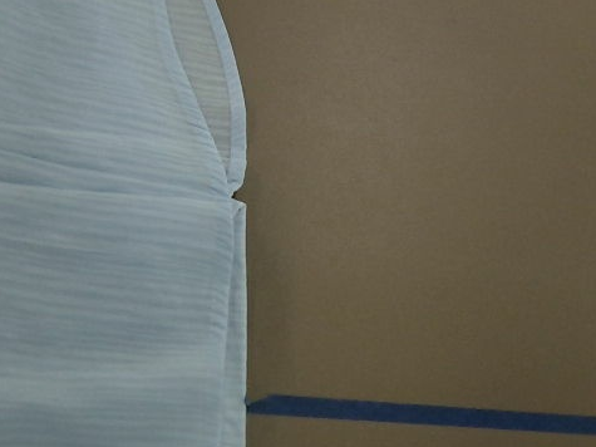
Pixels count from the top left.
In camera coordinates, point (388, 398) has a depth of 11 inches.
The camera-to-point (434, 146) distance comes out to 14 inches.
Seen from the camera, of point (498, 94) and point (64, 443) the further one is point (498, 94).
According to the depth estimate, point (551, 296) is 13 inches from the camera.
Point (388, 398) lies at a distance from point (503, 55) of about 9 inches.
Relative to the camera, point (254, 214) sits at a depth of 12 inches.
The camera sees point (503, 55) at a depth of 15 inches.
